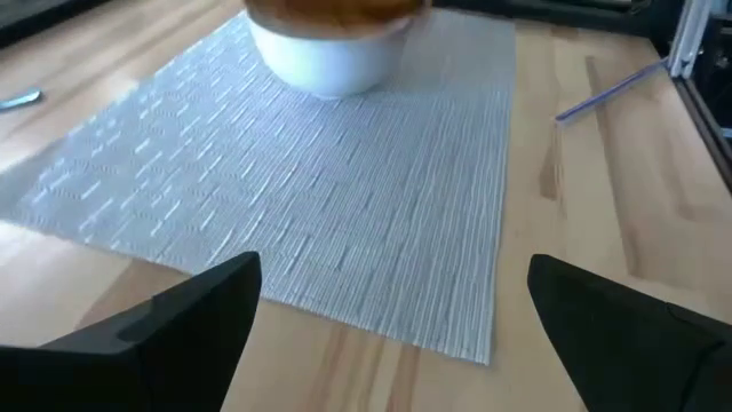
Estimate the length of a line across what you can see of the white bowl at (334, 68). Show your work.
Real size: about 12.7 cm
Edges: (262, 56), (399, 59)
Size in the image = sqrt((399 - 262)^2 + (59 - 56)^2) = 137 px
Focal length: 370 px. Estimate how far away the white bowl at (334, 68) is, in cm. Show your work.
Distance = focal length * real size / size in the image = 370 * 12.7 / 137 = 34.3 cm
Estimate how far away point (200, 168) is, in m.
0.304
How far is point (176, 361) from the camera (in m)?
0.067
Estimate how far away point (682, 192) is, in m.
0.309
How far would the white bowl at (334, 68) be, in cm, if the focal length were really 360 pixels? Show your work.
Distance = focal length * real size / size in the image = 360 * 12.7 / 137 = 33.4 cm
